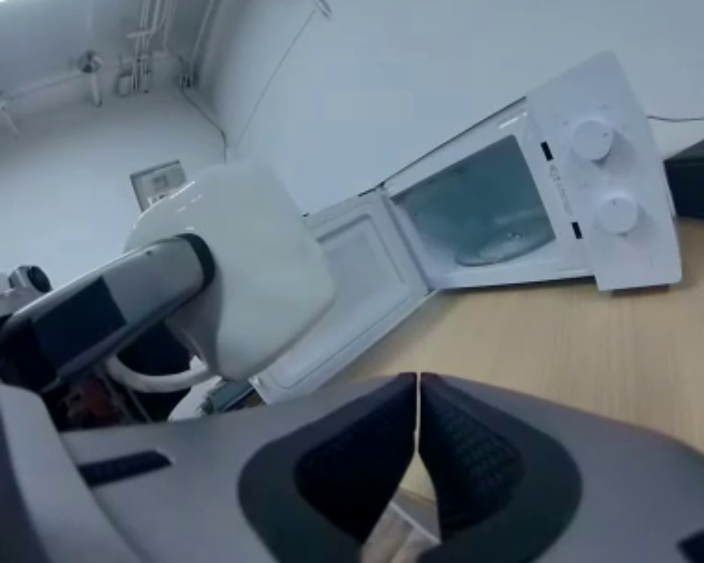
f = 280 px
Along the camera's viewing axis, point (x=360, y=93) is 1.27 meters out.
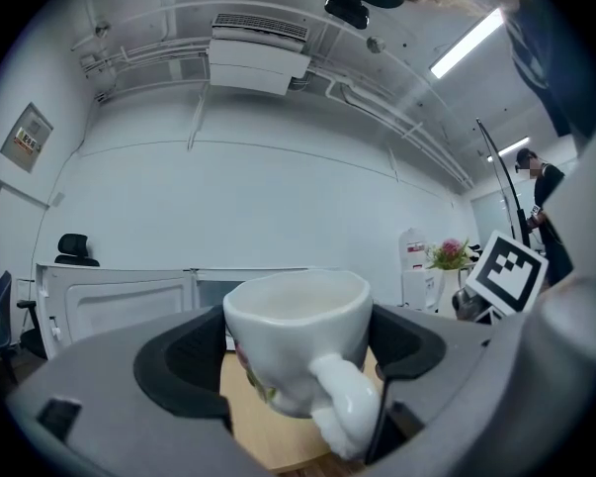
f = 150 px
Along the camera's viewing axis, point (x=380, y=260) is 1.54 meters out.
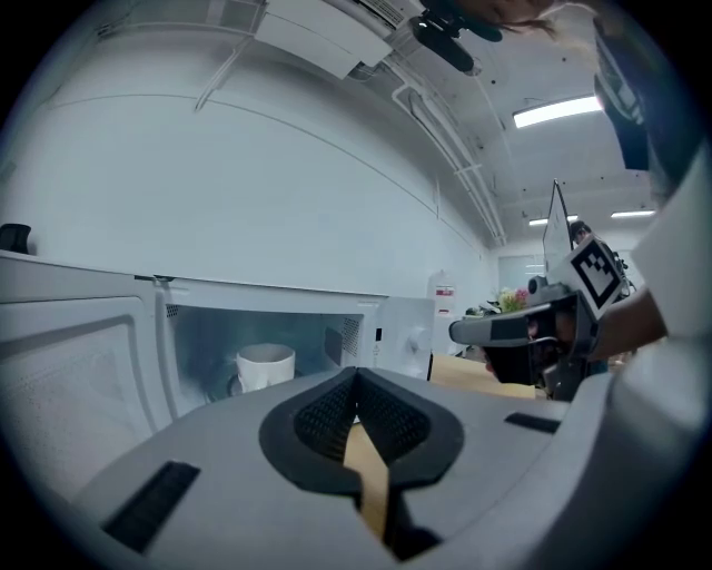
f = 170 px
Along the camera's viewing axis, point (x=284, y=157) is 0.91 meters out.
